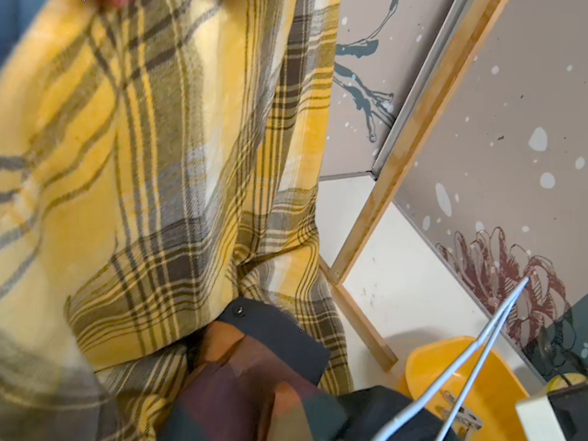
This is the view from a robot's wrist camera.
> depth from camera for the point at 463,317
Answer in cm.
65.5 cm
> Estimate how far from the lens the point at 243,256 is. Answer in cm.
50.5 cm
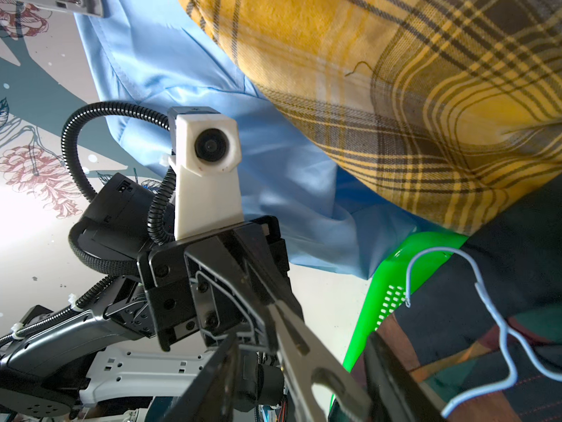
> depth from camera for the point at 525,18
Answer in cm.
11.6 cm
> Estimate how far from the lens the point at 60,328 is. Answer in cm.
28.6 cm
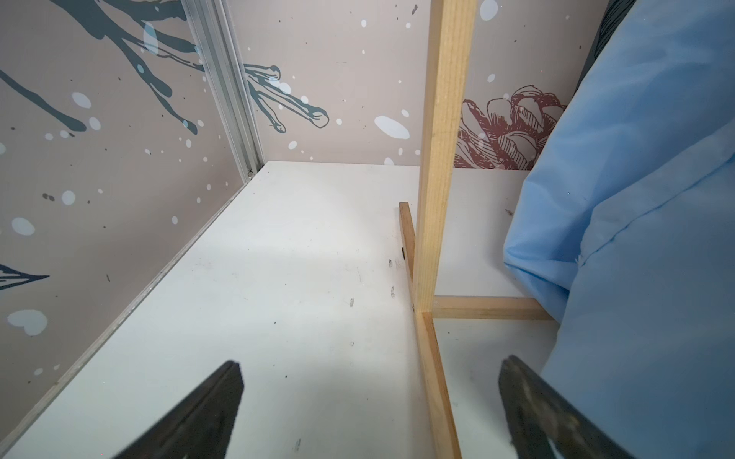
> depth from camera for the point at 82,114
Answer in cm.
25.0 cm
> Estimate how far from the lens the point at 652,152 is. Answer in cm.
18.3 cm
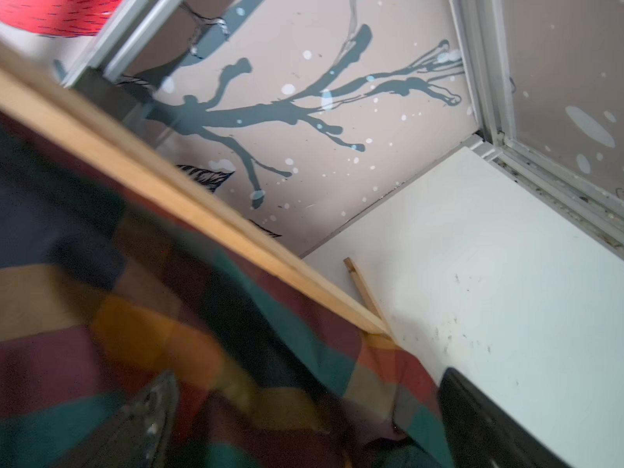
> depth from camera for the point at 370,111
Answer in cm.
45.2 cm
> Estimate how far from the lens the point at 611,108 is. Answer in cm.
28.1 cm
